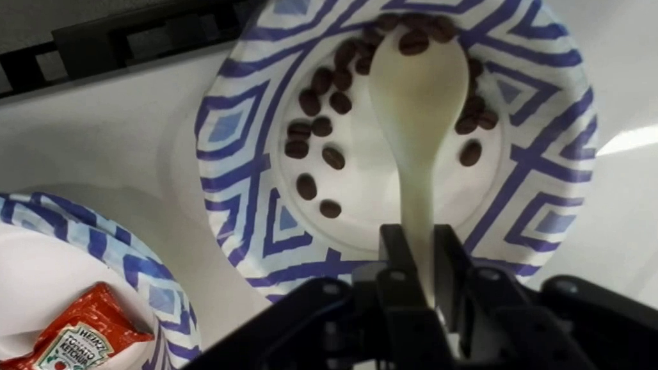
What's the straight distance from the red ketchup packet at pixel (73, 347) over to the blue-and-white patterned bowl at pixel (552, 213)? 22 centimeters
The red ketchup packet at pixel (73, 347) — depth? 22 centimeters
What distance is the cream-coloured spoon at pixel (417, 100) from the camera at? 17 centimeters
